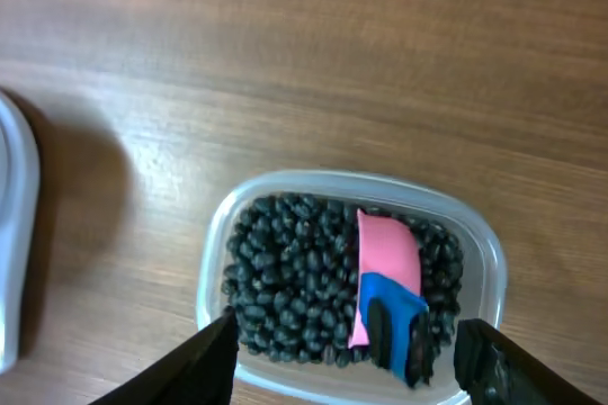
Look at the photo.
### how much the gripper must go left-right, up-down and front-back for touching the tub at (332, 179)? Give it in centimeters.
Left by 1.1 cm, up by 0.0 cm and forward by 11.2 cm

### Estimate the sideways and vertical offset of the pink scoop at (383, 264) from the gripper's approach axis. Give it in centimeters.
Right by 1.6 cm and down by 3.7 cm

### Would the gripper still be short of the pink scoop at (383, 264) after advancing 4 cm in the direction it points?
Yes

